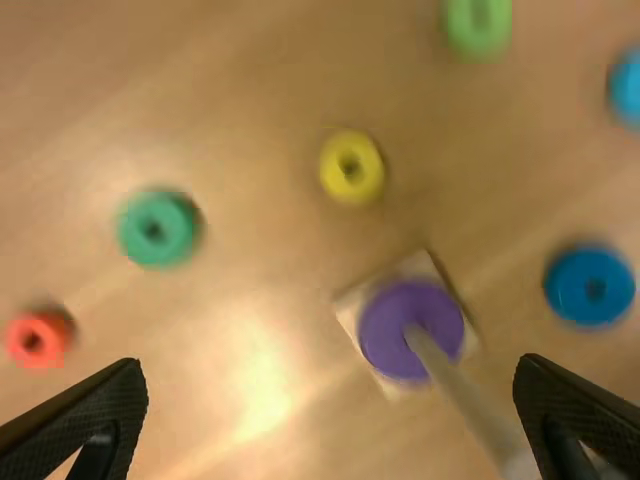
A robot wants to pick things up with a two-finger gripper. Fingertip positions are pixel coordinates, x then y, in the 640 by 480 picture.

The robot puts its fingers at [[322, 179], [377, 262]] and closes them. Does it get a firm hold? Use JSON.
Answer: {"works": false, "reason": "finger_hits_object"}

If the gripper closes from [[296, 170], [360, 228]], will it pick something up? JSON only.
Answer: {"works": false, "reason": "slips"}

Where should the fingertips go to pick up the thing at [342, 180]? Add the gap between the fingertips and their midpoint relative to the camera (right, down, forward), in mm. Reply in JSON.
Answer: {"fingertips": [[316, 145], [384, 198]], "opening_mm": 68, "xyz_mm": [21, -52, 308]}

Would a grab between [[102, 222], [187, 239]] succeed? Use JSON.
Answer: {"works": false, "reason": "finger_hits_object"}

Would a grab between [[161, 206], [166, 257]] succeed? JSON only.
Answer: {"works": false, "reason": "too_narrow"}

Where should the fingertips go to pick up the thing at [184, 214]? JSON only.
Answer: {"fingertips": [[158, 184], [166, 278]]}

